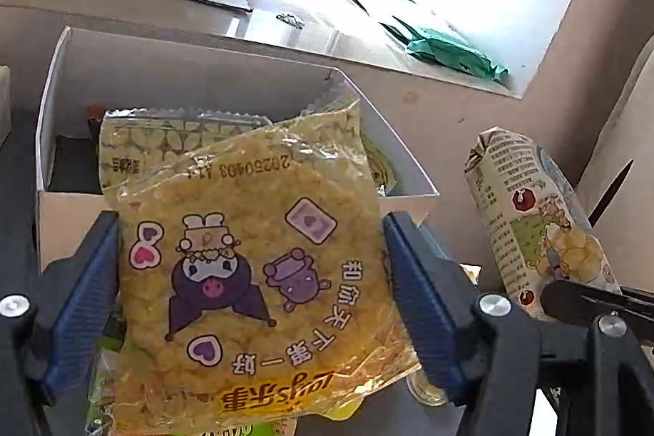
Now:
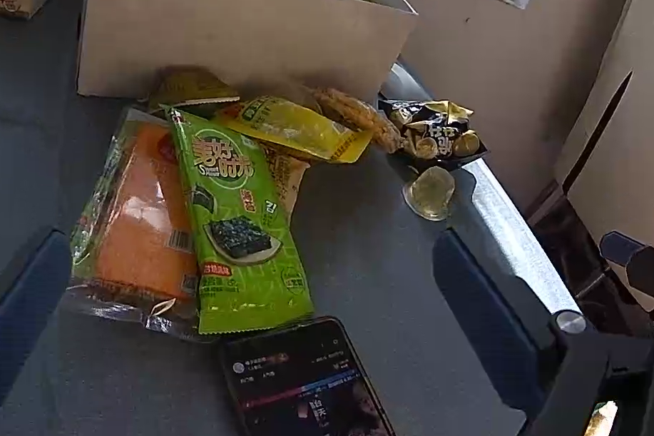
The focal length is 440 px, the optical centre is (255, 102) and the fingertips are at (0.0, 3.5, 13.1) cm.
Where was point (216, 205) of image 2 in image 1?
out of view
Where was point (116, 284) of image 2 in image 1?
out of view
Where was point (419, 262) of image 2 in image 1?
out of view
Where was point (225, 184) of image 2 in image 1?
out of view
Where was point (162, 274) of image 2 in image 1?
out of view
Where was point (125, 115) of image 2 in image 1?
[97, 362]
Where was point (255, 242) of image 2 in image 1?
out of view
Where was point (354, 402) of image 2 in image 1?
out of view
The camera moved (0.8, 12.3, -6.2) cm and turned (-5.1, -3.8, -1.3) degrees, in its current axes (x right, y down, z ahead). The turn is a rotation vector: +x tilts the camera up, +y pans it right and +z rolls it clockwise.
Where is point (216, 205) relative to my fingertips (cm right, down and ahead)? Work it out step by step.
Same point in image 1: out of view, so can't triangulate
Depth by eye ≈ 23.5 cm
Right of the camera = (x - centre x) * depth / focal length = (216 - 255) * 23.5 / 440 = -2.1 cm
Down from the camera = (y - centre y) * depth / focal length = (205 - 102) * 23.5 / 440 = 5.5 cm
From the fingertips = (right, down, depth) - fingertips = (-2.1, 5.5, 23.5) - (0.0, 3.5, 13.1) = (-2.1, 2.0, 10.4) cm
If I closed now, would that point be between the fingertips? no
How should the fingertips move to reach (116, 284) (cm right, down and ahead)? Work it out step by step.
Same point in image 1: out of view, so can't triangulate
Depth by eye ≈ 19.4 cm
Right of the camera ≈ -6.8 cm
Down from the camera ≈ 8.9 cm
From the fingertips = (right, down, depth) - fingertips = (-6.8, 8.9, 19.4) - (0.0, 3.5, 13.1) = (-6.8, 5.4, 6.3) cm
If I closed now, would that point be between the fingertips? no
